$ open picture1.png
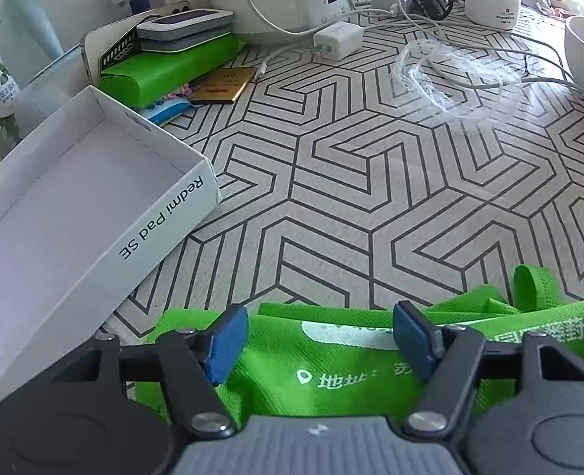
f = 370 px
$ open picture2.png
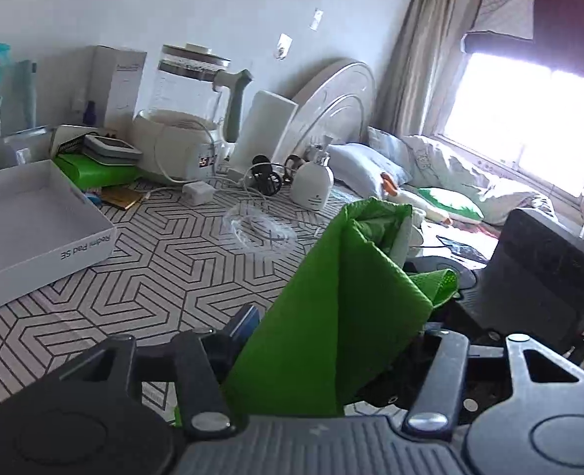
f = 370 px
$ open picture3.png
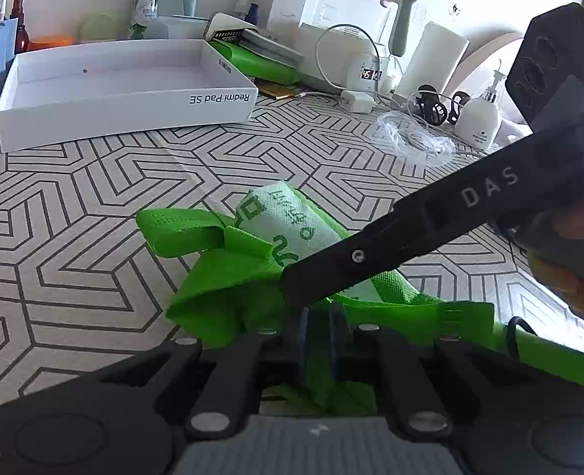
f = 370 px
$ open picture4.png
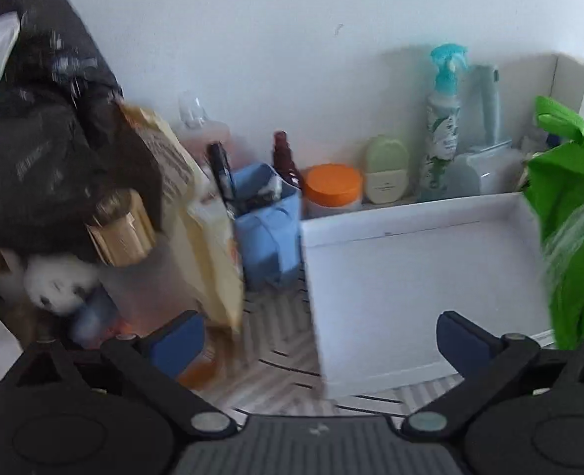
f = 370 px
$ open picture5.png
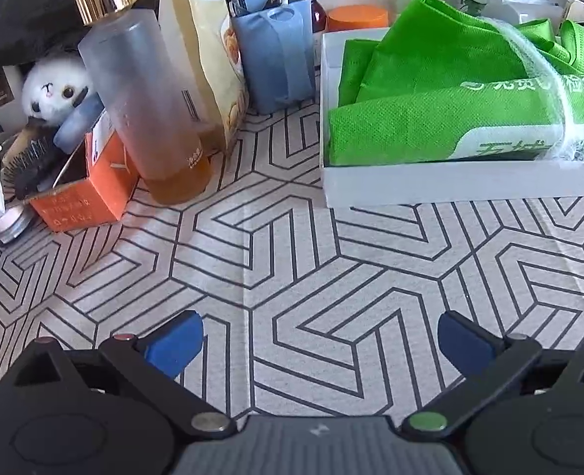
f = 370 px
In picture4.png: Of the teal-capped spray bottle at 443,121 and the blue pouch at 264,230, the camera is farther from the teal-capped spray bottle.
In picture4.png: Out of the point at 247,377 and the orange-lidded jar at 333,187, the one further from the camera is the orange-lidded jar at 333,187.
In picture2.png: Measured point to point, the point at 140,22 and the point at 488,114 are 266.9 centimeters apart.
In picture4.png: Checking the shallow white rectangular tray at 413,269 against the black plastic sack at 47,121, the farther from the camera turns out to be the shallow white rectangular tray.
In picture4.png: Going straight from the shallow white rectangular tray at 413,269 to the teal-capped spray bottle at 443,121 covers 17.8 centimeters.
